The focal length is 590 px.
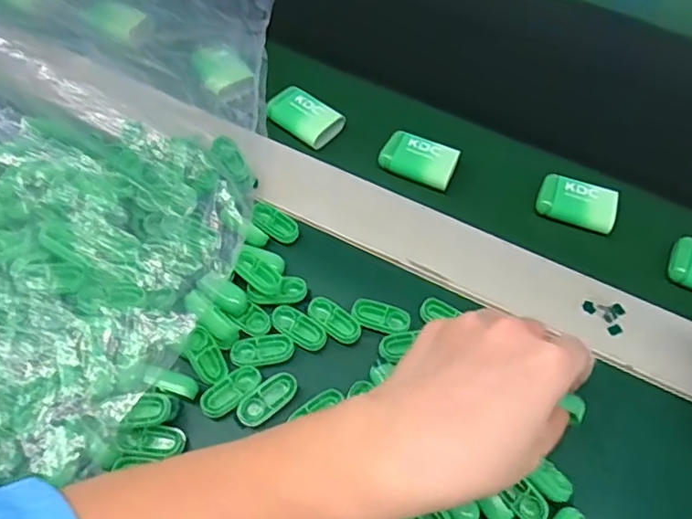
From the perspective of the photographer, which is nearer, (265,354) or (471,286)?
(265,354)

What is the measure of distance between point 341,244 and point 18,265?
0.591ft

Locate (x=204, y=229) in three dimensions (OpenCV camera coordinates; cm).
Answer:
(-7.9, -1.7, 33.5)

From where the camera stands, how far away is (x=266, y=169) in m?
0.402

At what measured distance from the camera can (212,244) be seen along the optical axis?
33.2 centimetres

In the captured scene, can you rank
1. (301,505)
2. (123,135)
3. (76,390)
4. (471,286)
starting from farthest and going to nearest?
(471,286) > (123,135) > (76,390) > (301,505)

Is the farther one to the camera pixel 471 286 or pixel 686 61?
pixel 686 61

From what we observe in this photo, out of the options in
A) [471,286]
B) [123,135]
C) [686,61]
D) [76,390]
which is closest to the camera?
[76,390]

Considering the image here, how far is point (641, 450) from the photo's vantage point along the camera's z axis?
317 mm

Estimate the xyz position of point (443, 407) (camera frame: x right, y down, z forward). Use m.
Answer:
(0.039, 0.059, 0.234)

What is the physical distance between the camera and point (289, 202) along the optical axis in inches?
15.50

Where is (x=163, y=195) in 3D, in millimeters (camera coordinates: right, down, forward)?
(-105, -37, 345)

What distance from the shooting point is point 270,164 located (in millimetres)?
403

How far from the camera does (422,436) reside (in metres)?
0.230

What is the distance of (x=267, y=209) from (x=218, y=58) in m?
0.144

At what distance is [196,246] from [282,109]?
0.475 ft

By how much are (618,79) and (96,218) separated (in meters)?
0.621

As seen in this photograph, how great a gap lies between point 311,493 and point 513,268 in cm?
21.0

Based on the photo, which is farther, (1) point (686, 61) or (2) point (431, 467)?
(1) point (686, 61)

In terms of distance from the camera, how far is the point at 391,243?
38.3 centimetres

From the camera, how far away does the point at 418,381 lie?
25.0 cm

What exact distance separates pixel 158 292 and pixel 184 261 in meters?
0.021

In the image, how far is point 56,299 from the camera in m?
0.304
